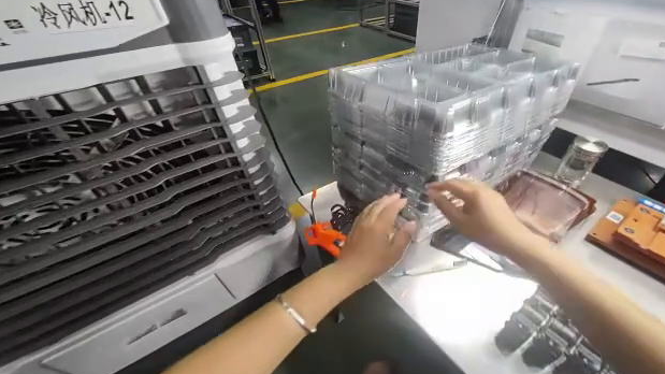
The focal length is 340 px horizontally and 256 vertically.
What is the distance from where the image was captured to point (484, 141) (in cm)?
57.2

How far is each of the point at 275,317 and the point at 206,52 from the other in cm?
43.2

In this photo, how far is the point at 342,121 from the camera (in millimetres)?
712

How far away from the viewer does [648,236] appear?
0.69 metres

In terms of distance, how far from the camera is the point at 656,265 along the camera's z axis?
0.70 metres

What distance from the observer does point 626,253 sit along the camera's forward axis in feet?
2.38

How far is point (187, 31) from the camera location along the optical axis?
0.41 m

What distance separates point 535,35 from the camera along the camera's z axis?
70.6 cm

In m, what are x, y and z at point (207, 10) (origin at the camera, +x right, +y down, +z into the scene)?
(-0.164, -0.297, 0.397)

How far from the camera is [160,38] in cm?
41.3

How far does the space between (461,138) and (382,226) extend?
22.7 cm

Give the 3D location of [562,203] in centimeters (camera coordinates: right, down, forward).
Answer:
(55.9, 5.5, 80.2)

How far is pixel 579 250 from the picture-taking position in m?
0.79

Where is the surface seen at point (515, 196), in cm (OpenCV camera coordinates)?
(48.3, 3.5, 87.9)
